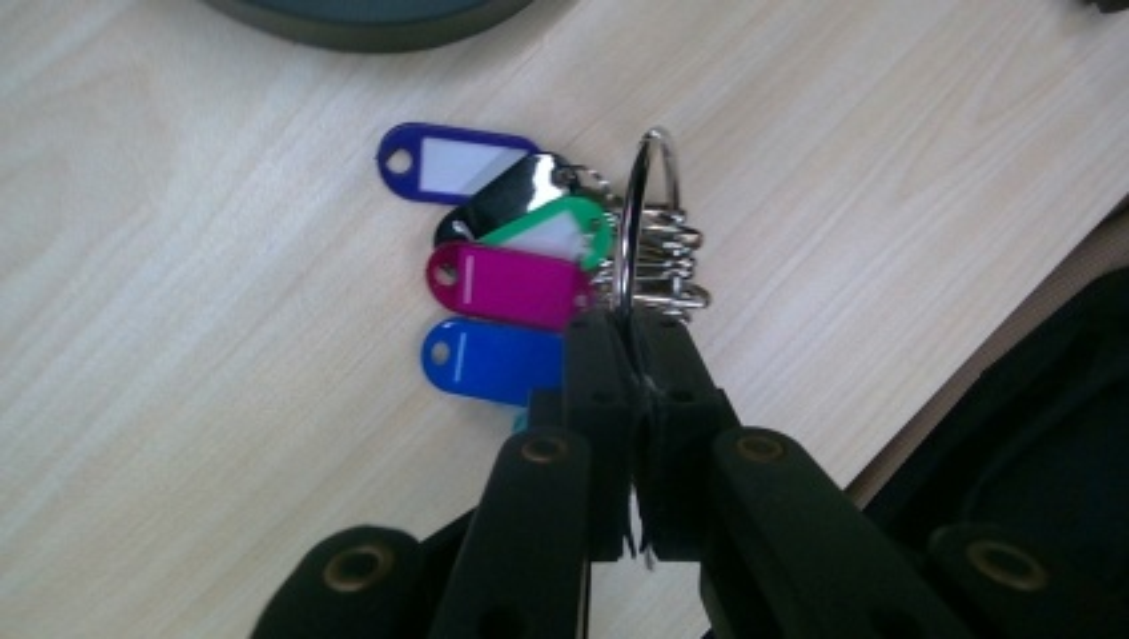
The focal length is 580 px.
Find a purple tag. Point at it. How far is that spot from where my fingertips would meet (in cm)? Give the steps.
Where the fingertips would meet: pixel (614, 358), depth ≈ 11.4 cm
Purple tag: pixel (528, 288), depth ≈ 16.3 cm
Forward = object depth - fingertip depth = 16.3 - 11.4 = 4.9 cm
Right of the fingertips ≈ -2.0 cm
Down from the fingertips ≈ -1.6 cm
Distance = sqrt(forward^2 + right^2 + down^2) = sqrt(4.9^2 + (-2.0)^2 + (-1.6)^2) = 5.5 cm
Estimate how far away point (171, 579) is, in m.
0.170
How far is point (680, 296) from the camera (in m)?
0.171
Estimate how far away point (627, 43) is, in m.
0.170
